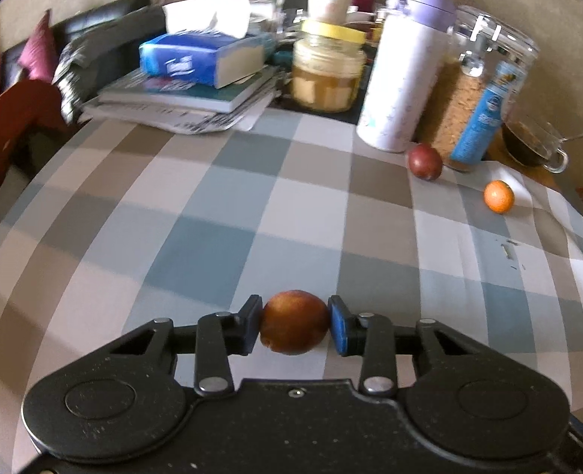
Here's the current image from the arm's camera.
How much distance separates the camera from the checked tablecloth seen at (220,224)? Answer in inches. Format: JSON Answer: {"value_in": 8.2}
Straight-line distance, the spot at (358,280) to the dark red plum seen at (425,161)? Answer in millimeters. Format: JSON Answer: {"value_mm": 149}
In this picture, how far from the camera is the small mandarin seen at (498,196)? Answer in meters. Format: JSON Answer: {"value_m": 0.241}
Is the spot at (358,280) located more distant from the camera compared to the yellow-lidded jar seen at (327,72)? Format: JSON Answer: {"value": false}
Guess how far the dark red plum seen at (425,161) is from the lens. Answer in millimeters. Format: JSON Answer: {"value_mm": 249}
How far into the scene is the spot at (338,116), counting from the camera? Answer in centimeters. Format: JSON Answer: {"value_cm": 32.4}
